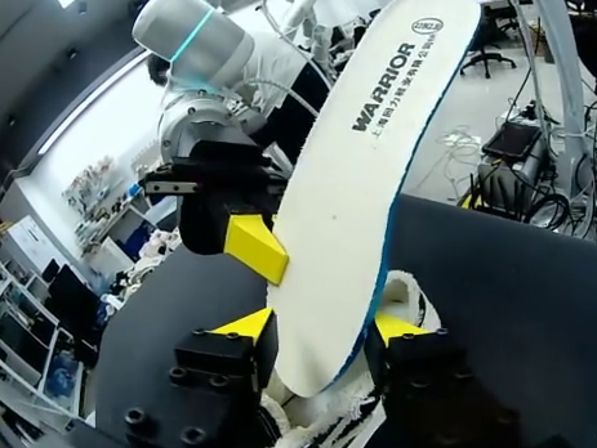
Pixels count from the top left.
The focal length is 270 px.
Prompt: Guess how far the insole at pixel (359, 169) is from the lens. Give it in centimetres. No need to be exact. Tell me briefly.
Response: Around 11 cm.

Prompt: Estimate depth: pixel (437, 182). Give it in centimetres. No need to be exact. Tell me briefly.
Response: Roughly 144 cm.

Prompt: Would pixel (350, 37) be farther from the viewpoint than pixel (384, 371)? Yes or no?
Response: yes

Prompt: Give the depth of pixel (119, 251) relative to the camera. Give it in centimetres. No need to be exact. Tell me briefly.
Response: It's roughly 311 cm from the lens.

Prompt: Pixel (306, 214) or pixel (489, 222), which one's closer? Tell me briefly.
Response: Should be pixel (306, 214).

Prompt: More than 20 cm between the camera and pixel (133, 376)? Yes or no?
Response: yes

